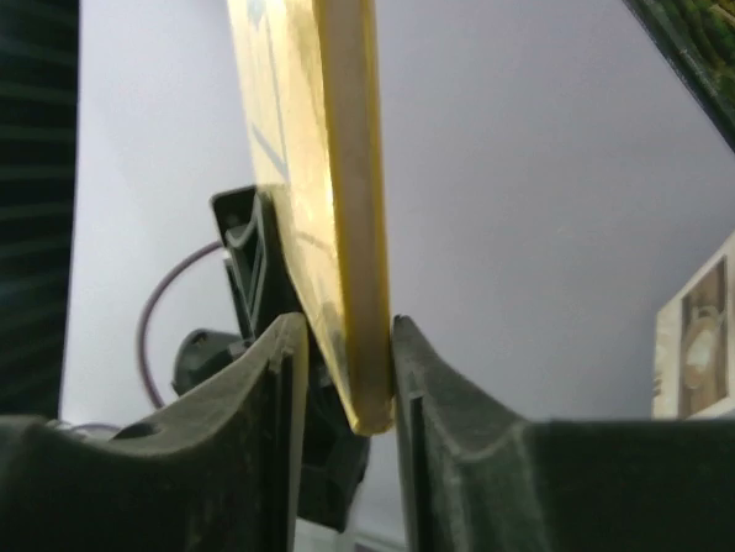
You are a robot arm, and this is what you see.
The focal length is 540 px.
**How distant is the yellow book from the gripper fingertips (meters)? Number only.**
0.079

